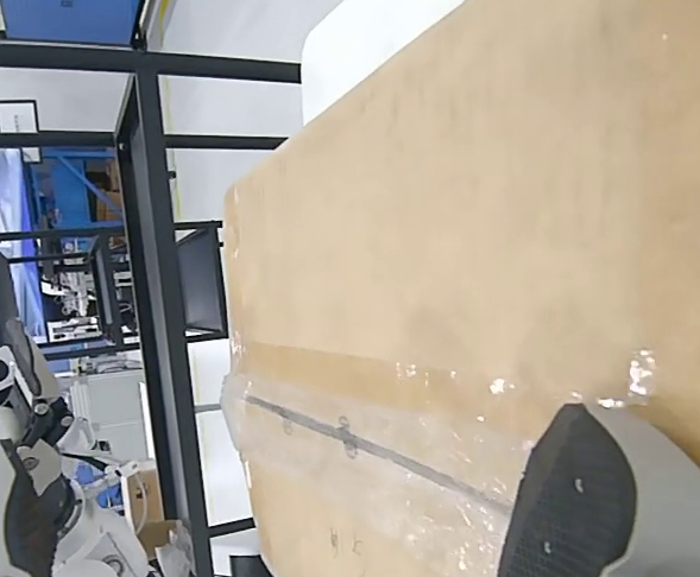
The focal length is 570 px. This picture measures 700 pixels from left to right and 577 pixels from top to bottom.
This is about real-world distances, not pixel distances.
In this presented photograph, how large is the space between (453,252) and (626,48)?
58 millimetres

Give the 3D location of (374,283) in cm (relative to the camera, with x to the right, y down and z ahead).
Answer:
(0.7, 0.0, 18.1)

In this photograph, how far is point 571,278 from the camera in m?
0.110

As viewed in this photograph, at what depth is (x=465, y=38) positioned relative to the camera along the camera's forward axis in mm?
135

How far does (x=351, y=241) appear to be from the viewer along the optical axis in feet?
0.635

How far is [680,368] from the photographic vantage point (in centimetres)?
9.0

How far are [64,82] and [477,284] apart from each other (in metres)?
3.332

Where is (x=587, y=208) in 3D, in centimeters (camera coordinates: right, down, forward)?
(4.2, -1.3, 10.6)

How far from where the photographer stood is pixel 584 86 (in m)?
0.106

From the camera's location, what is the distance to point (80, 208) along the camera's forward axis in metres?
2.770

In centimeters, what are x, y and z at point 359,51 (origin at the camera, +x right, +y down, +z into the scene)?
(0.8, -20.5, 54.1)

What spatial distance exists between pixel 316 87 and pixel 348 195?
18.40 inches

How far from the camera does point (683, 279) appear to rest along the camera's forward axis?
3.70 inches

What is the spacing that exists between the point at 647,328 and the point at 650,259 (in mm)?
11

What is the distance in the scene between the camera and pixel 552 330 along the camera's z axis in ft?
0.378

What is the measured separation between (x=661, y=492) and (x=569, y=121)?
66mm

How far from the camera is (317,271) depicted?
0.234 meters
